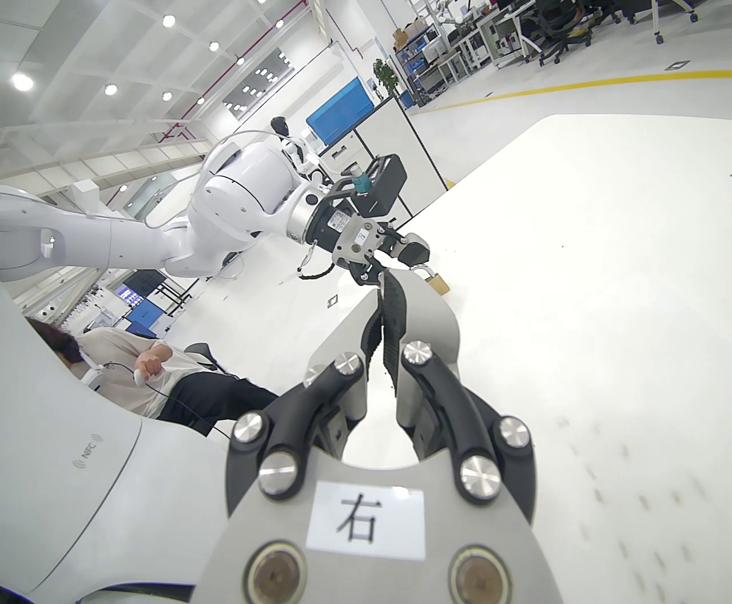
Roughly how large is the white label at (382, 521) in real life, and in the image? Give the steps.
Actual span ≈ 2.2 cm
Opposite edges: (310, 516), (424, 524)
Apparent span = √((424 − 310)² + (524 − 516)²) = 114 px
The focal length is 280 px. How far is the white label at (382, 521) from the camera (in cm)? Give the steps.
Depth = focal length × actual span / apparent span = 280 × 2.2 / 114 = 5.4 cm
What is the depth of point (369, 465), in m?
0.286
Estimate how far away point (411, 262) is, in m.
0.371
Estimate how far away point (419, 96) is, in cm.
507.7
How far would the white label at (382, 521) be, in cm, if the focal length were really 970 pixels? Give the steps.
Depth = focal length × actual span / apparent span = 970 × 2.2 / 114 = 18.7 cm
